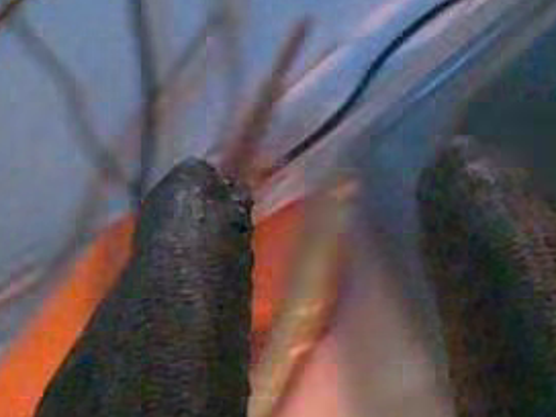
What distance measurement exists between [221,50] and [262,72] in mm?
32

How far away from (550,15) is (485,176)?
40.4cm

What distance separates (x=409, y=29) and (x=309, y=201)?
16.6 cm

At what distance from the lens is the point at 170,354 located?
0.070 metres

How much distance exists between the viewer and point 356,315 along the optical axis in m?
0.356

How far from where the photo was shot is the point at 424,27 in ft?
1.760

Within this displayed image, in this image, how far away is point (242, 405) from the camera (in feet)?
0.246

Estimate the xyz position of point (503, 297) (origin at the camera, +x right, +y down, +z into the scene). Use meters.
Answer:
(0.020, 0.008, 0.076)

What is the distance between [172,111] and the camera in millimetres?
542

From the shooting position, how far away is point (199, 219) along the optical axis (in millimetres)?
88

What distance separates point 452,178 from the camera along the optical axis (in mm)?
92

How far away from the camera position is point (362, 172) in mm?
464

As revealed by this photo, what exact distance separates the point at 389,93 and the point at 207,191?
43.7 cm

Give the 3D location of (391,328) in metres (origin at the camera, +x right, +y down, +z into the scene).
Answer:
(0.044, 0.047, 0.330)

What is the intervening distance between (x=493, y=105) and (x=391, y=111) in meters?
0.065

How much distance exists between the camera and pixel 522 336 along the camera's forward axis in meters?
0.072

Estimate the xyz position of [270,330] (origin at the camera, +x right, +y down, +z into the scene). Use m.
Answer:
(-0.003, 0.055, 0.387)
